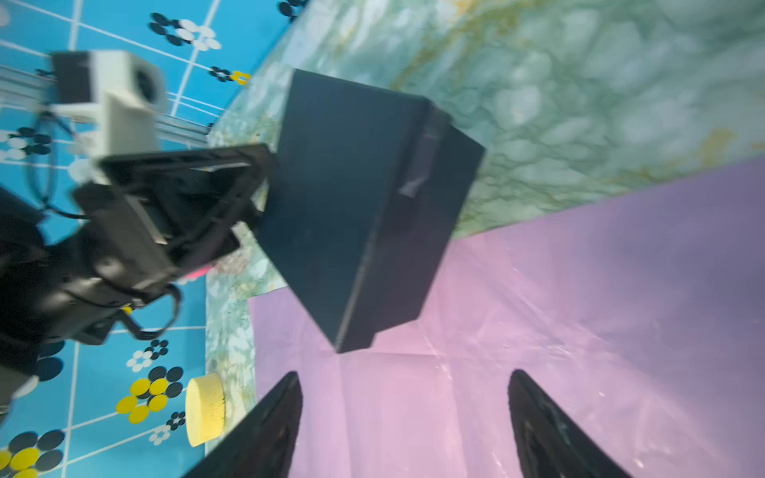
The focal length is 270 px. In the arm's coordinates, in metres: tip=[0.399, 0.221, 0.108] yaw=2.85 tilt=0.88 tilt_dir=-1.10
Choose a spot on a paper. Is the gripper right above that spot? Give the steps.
Paper: at (539, 331)
Going straight down, the gripper lands at: (495, 337)
Gap right in the picture ≈ 0.025 m
Gap up in the picture ≈ 0.007 m
Picture right, in the arm's axes = (cos(yaw), sin(yaw)) = (cos(2.85), sin(2.85)) = (-0.958, 0.287)
Picture up, in the arm's axes = (-sin(yaw), cos(yaw)) = (-0.287, -0.958)
Move = gap right × picture right + gap up × picture up = 0.025 × (-0.958, 0.287) + 0.007 × (-0.287, -0.958) = (-0.026, 0.000) m
Goal = tip + move = (0.399, 0.221) + (-0.026, 0.000) = (0.373, 0.221) m
Distance to move = √((-0.026)² + 0.000²) = 0.026 m
Lined up (within 0.02 m)? 0.026 ≥ 0.02, so no
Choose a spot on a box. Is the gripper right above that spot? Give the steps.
Box: at (352, 198)
Going straight down, the gripper lands at: (495, 337)
Gap right in the picture ≈ -0.044 m
Gap up in the picture ≈ 0.074 m
Picture right, in the arm's axes = (cos(yaw), sin(yaw)) = (cos(2.85), sin(2.85)) = (-0.958, 0.287)
Picture up, in the arm's axes = (-sin(yaw), cos(yaw)) = (-0.287, -0.958)
Move = gap right × picture right + gap up × picture up = -0.044 × (-0.958, 0.287) + 0.074 × (-0.287, -0.958) = (0.021, -0.084) m
Goal = tip + move = (0.399, 0.221) + (0.021, -0.084) = (0.420, 0.137) m
Distance to move = √(0.021² + (-0.084)²) = 0.087 m
Lined up (within 0.02 m)? 0.087 ≥ 0.02, so no
